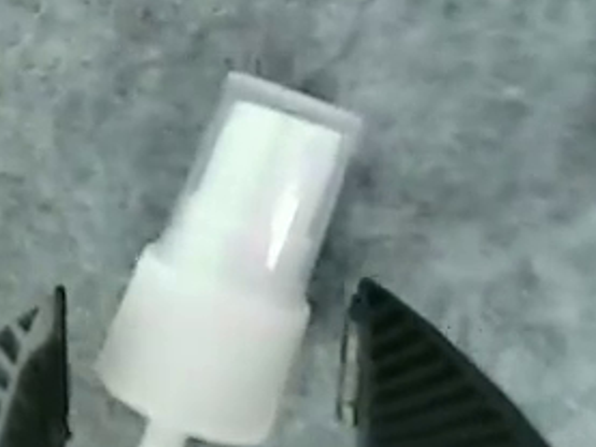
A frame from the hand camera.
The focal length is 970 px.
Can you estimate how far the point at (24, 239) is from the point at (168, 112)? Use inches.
roughly 1 inch
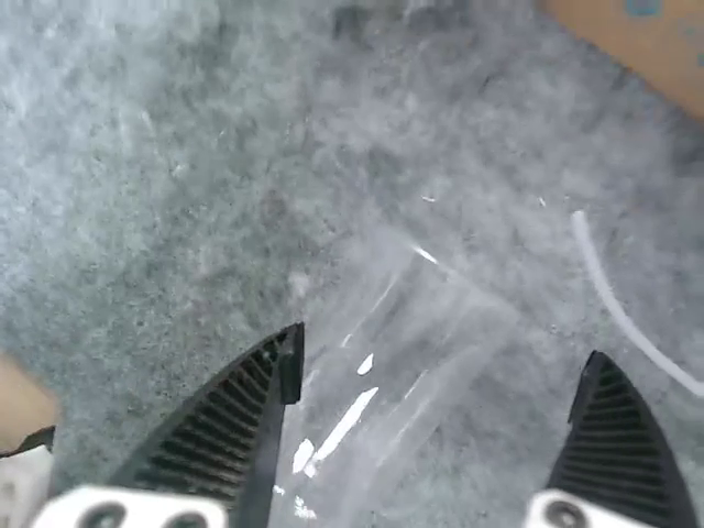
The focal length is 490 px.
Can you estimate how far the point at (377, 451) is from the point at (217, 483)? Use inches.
roughly 4 inches
